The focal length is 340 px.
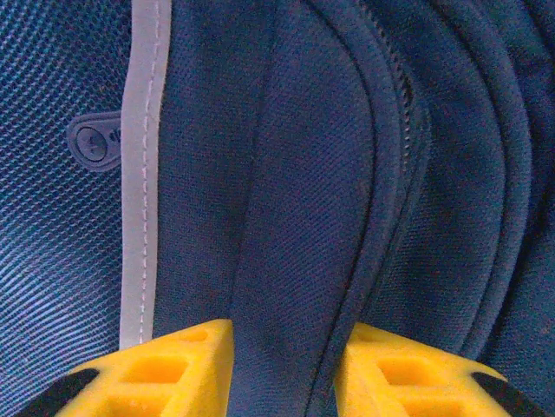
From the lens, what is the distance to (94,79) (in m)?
0.082

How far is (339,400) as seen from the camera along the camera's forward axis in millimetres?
82

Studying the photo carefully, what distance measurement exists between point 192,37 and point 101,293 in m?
0.076

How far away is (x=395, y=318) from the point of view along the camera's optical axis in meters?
0.113

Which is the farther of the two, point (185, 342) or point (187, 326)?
point (187, 326)

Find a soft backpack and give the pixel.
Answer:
(286, 173)

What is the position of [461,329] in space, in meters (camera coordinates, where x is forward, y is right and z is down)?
(0.106, 0.058, 0.038)

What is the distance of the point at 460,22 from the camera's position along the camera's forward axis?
0.289ft

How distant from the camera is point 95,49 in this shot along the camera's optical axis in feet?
0.260

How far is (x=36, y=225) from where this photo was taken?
0.316 feet

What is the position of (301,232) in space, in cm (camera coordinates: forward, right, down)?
(7.8, 0.5, 0.5)

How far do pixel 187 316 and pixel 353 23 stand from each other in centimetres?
8.6

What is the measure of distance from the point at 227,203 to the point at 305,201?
0.026 meters

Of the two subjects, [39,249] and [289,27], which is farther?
[39,249]

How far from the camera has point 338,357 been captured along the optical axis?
3.10 inches

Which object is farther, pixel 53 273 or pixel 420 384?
pixel 53 273

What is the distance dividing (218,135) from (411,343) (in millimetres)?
66

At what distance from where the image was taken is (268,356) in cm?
8.9
